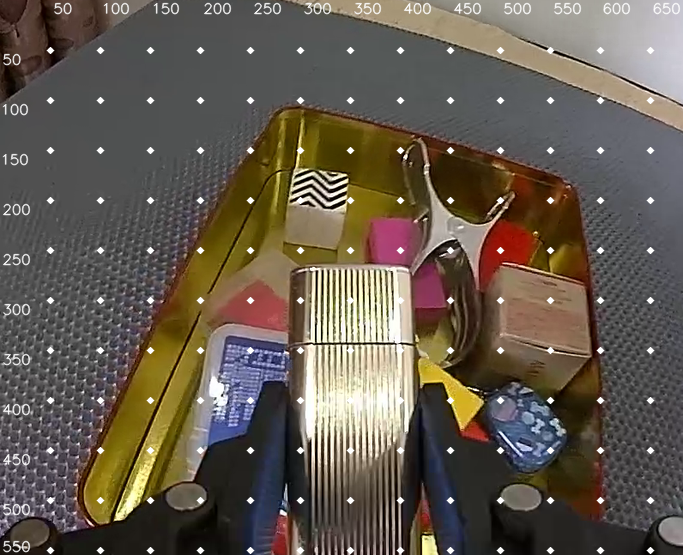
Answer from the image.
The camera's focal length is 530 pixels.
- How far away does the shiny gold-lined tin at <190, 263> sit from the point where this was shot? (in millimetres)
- 248 millimetres.
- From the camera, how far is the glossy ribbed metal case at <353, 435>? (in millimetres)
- 106 millimetres.
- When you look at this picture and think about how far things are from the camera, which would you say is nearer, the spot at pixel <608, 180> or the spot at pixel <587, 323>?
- The spot at pixel <587, 323>.
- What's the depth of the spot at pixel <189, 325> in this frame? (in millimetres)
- 254 millimetres.
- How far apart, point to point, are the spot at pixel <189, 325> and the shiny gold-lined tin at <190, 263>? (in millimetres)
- 31 millimetres.
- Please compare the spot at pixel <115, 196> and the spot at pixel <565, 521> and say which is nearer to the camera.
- The spot at pixel <565, 521>.
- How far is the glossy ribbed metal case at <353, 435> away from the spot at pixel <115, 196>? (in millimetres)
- 266 millimetres.
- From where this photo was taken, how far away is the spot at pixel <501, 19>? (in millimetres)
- 531 millimetres.
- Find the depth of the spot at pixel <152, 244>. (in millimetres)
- 291 millimetres.
